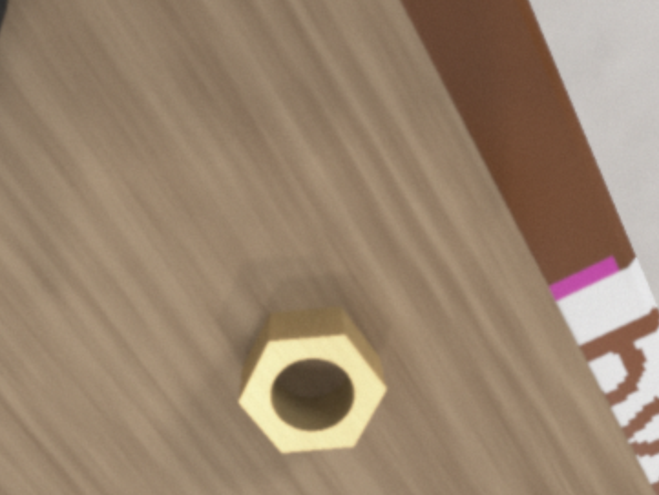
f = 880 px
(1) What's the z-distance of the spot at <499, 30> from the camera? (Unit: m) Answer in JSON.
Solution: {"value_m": 0.124}
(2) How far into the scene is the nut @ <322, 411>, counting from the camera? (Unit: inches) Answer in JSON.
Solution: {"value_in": 5.4}
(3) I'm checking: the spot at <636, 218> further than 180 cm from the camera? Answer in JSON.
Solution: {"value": false}
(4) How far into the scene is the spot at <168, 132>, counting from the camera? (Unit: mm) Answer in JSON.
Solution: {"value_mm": 126}
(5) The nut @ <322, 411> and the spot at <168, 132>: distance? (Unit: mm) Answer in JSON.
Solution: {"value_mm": 49}
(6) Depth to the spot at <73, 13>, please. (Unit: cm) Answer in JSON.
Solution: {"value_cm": 11.9}
